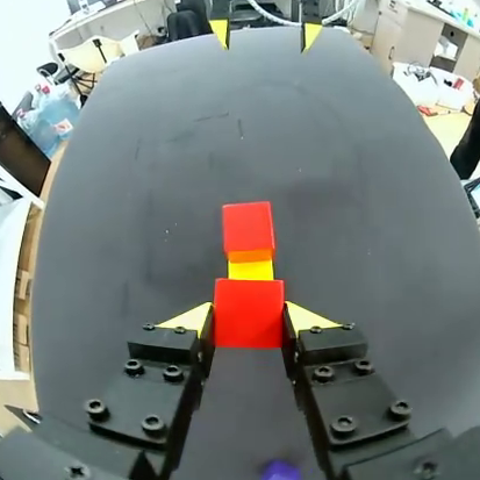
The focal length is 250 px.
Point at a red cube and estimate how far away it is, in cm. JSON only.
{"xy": [248, 222], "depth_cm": 15.1}
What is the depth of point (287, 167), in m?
0.310
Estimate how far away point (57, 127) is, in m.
1.405
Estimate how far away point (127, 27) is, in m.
1.843
